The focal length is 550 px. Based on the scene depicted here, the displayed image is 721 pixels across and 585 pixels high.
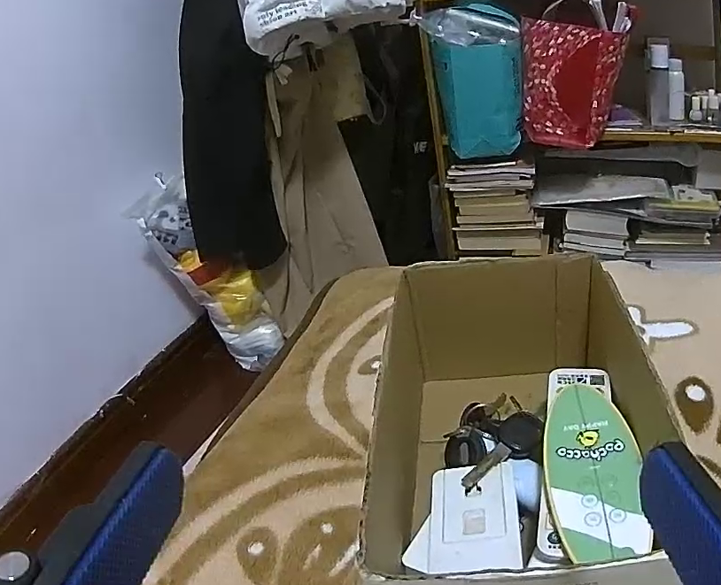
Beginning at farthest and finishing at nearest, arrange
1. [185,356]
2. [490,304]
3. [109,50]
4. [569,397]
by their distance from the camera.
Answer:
[185,356] > [109,50] > [490,304] > [569,397]

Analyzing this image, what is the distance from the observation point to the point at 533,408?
0.39 metres

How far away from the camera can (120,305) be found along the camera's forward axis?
1.13 m

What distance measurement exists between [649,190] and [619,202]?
0.243ft

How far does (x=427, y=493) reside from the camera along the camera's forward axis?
1.119 ft

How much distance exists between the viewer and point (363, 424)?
42.9 centimetres

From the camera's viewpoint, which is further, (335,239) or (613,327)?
(335,239)

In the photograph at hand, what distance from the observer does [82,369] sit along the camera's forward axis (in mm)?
1052

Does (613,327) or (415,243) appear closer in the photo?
(613,327)

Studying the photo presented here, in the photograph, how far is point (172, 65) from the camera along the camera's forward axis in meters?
1.16

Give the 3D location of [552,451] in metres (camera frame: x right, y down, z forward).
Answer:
(0.104, 0.089, 0.280)

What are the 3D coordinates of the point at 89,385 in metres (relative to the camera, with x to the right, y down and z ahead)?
(-0.589, 0.198, 1.067)

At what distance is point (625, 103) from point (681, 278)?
76.1 centimetres

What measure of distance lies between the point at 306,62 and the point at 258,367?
27.59 inches

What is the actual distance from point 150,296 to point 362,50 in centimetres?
73.7

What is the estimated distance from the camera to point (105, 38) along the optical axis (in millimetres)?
994

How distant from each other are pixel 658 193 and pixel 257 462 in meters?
1.03

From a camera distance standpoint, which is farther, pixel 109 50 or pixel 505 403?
pixel 109 50

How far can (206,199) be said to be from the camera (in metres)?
1.06

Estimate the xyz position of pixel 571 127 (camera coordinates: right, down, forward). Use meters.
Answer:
(0.404, -0.323, 0.969)

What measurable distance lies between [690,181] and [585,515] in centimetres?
109.3

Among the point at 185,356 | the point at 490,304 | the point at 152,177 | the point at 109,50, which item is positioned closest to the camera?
the point at 490,304

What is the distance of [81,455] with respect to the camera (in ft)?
3.37
